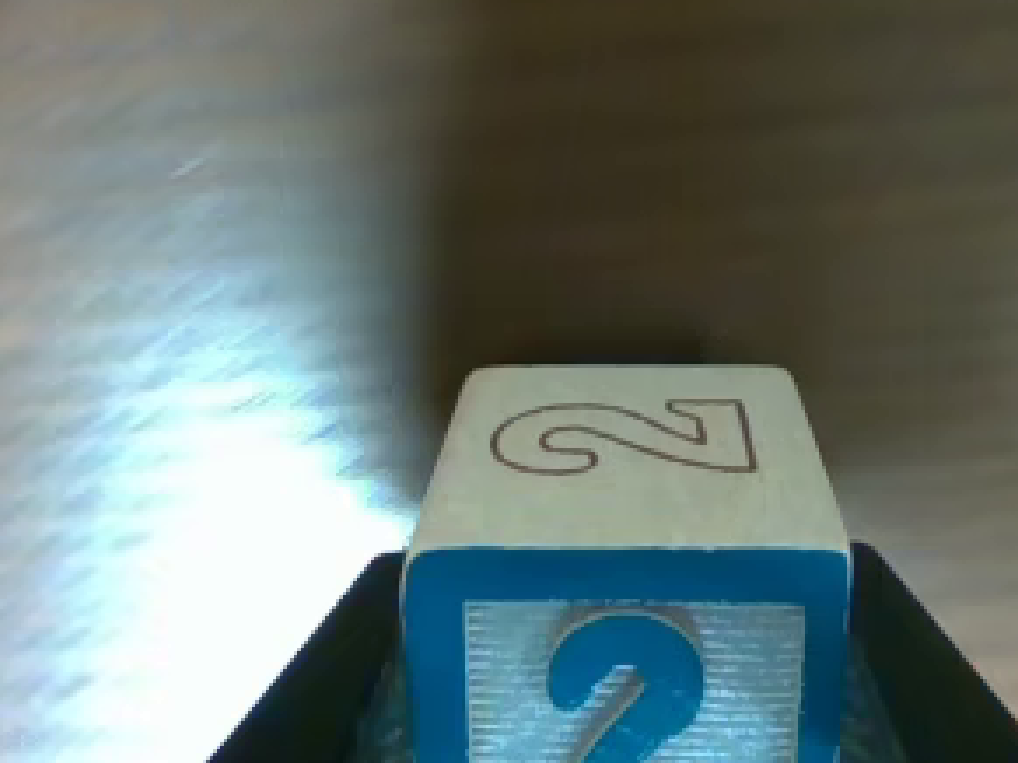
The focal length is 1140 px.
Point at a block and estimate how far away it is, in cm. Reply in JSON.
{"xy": [627, 558], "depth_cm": 7.2}
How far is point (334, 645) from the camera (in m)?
0.08
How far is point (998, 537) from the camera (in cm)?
11.1
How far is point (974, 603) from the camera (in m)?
0.11
